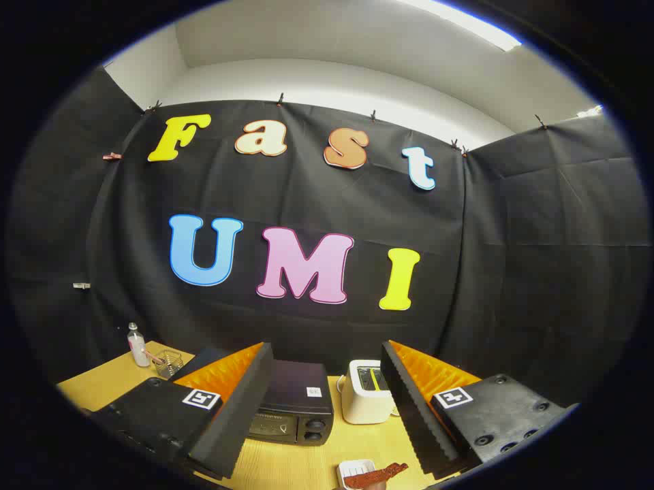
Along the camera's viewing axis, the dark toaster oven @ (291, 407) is 297 millimetres out.
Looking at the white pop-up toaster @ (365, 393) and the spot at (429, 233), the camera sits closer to the white pop-up toaster @ (365, 393).
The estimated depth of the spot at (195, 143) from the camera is 812 millimetres.
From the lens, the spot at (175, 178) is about 784 millimetres away.
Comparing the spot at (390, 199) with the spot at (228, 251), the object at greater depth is the spot at (390, 199).
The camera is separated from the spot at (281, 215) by 849 millimetres.
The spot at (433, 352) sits 901 millimetres from the camera.
